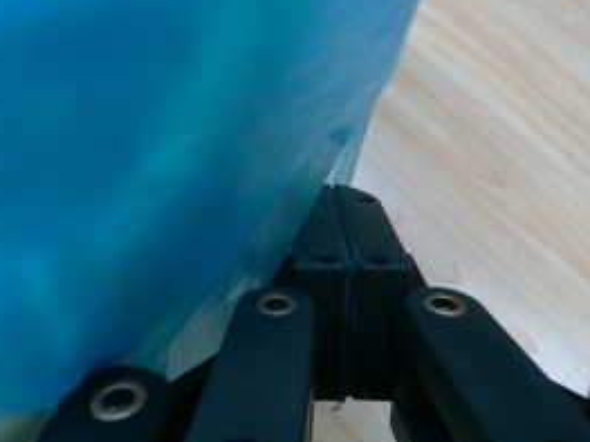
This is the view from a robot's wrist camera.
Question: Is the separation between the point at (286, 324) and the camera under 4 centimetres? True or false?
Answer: false

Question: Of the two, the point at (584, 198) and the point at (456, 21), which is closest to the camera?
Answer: point at (584, 198)

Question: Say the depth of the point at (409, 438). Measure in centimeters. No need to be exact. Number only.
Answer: 7

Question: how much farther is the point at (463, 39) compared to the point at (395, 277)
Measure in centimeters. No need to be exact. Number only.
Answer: 25

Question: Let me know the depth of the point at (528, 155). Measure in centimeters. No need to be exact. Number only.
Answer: 29

